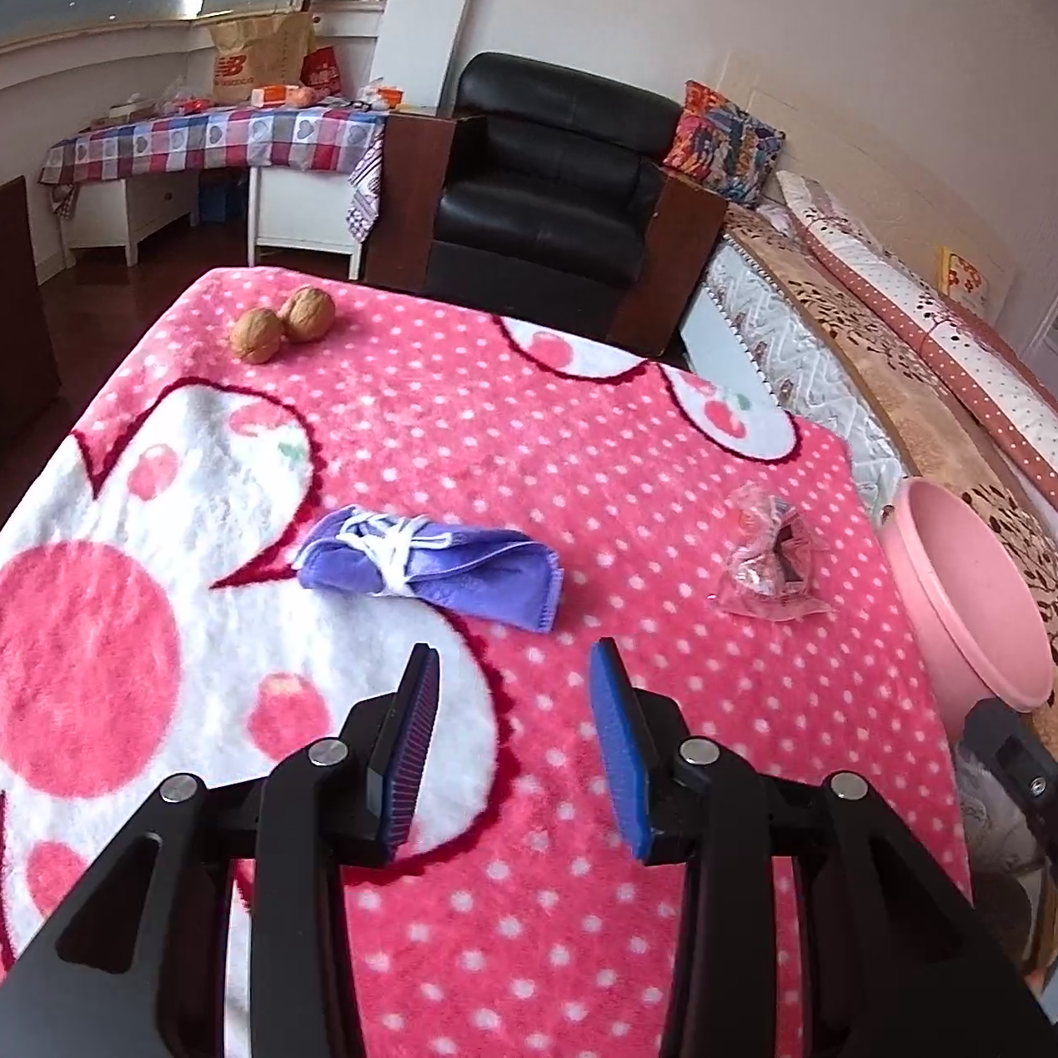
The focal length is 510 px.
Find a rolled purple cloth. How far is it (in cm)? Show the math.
Pixel: (432, 562)
Edge pixels: (422, 600), (437, 523)
Size in pixels = √((437 - 422)² + (600 - 523)²) = 78 px
Real size ≈ 2.9 cm
Depth = focal length × real size / size in pixels = 510 × 2.9 / 78 = 19.0 cm
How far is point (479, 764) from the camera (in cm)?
16.1
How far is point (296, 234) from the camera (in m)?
1.256
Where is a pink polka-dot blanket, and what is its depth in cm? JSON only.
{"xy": [594, 808], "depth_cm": 15.9}
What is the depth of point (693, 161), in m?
1.264
